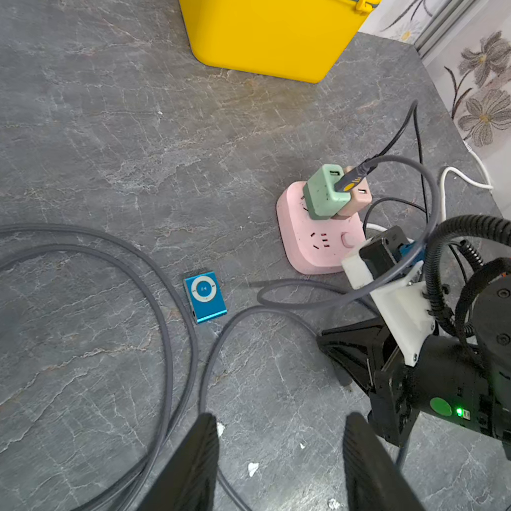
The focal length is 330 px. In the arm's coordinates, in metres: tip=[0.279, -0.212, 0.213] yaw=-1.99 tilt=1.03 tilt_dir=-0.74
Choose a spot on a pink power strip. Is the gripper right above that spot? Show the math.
Pink power strip: at (319, 246)
Spot straight below the gripper: (152, 429)
Error right in the image: about 0.142 m
Error up in the image: about 0.164 m
Image right, in the arm's axes = (cos(yaw), sin(yaw)) = (cos(-1.99), sin(-1.99)) = (-0.407, -0.913)
Image up, in the arm's axes = (-sin(yaw), cos(yaw)) = (0.913, -0.407)
Move = error right * image right + error up * image up = 0.142 * (-0.407, -0.913) + 0.164 * (0.913, -0.407) = (0.092, -0.196) m
Target = tip + move = (0.279, -0.212) + (0.092, -0.196) = (0.371, -0.408) m
Length of the move = sqrt(0.092^2 + (-0.196)^2) = 0.217 m
Lined up (within 0.02 m)? 0.217 >= 0.02, so no
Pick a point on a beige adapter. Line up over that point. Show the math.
Beige adapter: at (359, 199)
Spot straight below the gripper: (152, 429)
Error right in the image: about 0.162 m
Error up in the image: about 0.199 m
Image right, in the arm's axes = (cos(yaw), sin(yaw)) = (cos(-1.99), sin(-1.99)) = (-0.407, -0.913)
Image up, in the arm's axes = (-sin(yaw), cos(yaw)) = (0.913, -0.407)
Move = error right * image right + error up * image up = 0.162 * (-0.407, -0.913) + 0.199 * (0.913, -0.407) = (0.116, -0.229) m
Target = tip + move = (0.279, -0.212) + (0.116, -0.229) = (0.395, -0.441) m
Length of the move = sqrt(0.116^2 + (-0.229)^2) = 0.257 m
Already lined up (within 0.02 m)? 0.257 >= 0.02, so no
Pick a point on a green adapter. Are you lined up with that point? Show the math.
Green adapter: at (326, 191)
Spot straight below the gripper: (152, 429)
Error right in the image: about 0.124 m
Error up in the image: about 0.199 m
Image right, in the arm's axes = (cos(yaw), sin(yaw)) = (cos(-1.99), sin(-1.99)) = (-0.407, -0.913)
Image up, in the arm's axes = (-sin(yaw), cos(yaw)) = (0.913, -0.407)
Move = error right * image right + error up * image up = 0.124 * (-0.407, -0.913) + 0.199 * (0.913, -0.407) = (0.131, -0.194) m
Target = tip + move = (0.279, -0.212) + (0.131, -0.194) = (0.410, -0.406) m
Length of the move = sqrt(0.131^2 + (-0.194)^2) = 0.234 m
Lined up (within 0.02 m)? 0.234 >= 0.02, so no
